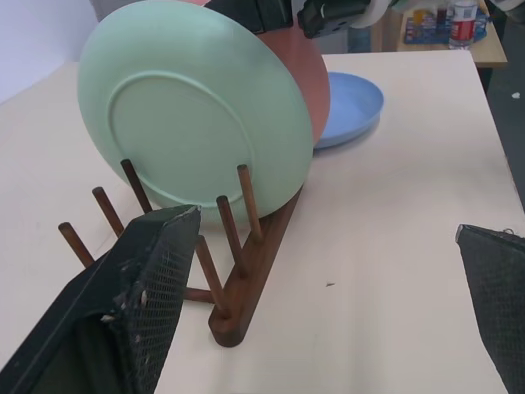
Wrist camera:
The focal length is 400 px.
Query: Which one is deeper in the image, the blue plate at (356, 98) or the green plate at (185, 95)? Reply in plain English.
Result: Looks like the blue plate.
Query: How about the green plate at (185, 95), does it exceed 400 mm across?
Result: no
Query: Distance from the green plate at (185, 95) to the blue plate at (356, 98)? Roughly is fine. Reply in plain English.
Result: Around 311 mm, point to point.
